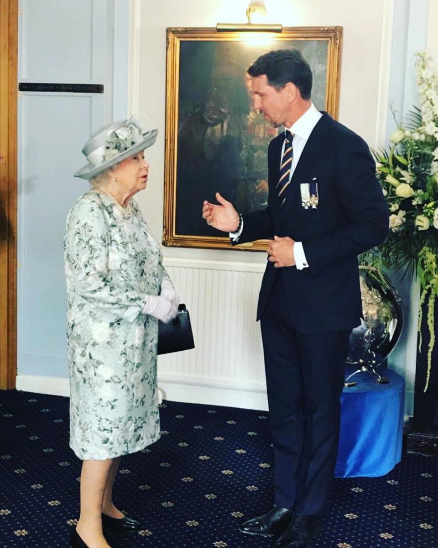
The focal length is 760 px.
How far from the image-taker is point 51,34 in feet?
15.5

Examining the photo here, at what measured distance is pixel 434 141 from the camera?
3920mm

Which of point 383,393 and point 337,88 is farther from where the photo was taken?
point 337,88

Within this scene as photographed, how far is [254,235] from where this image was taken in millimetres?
3191

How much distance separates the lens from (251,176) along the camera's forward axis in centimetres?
463

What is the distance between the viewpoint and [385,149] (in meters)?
4.39

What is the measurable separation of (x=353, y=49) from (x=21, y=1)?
2.06m

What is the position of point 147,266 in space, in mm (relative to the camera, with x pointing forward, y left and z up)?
(2814, 265, 29)

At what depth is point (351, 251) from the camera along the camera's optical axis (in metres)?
2.78

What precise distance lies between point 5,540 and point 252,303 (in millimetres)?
2176

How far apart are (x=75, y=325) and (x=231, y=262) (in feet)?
7.01

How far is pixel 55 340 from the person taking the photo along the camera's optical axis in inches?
195

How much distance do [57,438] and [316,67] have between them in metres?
2.55

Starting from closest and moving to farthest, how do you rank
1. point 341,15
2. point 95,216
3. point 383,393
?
point 95,216
point 383,393
point 341,15

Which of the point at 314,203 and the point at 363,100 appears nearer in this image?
the point at 314,203

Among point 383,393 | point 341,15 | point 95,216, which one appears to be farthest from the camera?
point 341,15

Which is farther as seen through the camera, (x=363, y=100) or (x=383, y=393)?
(x=363, y=100)

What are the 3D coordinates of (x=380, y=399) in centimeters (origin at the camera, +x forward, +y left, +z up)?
(373, -79, -61)

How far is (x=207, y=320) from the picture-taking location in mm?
4758

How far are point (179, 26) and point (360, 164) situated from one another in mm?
2325

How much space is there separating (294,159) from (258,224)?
0.36 meters

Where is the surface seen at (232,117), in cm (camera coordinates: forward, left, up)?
(461, -8, 94)

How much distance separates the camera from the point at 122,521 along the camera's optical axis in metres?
3.06
